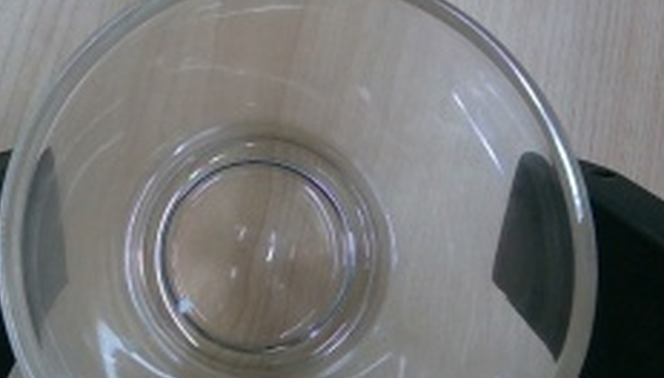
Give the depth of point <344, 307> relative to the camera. Roughly 15.5 cm.
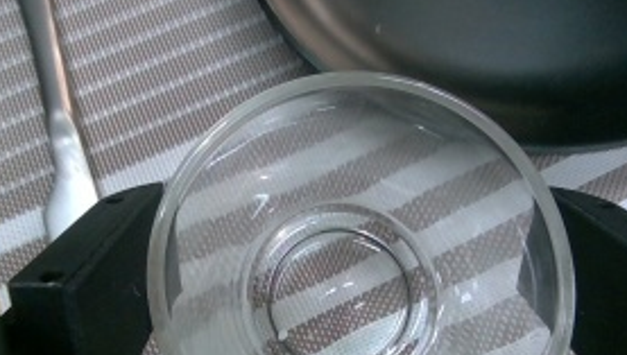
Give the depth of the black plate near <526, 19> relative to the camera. Roughly 19.0 cm.
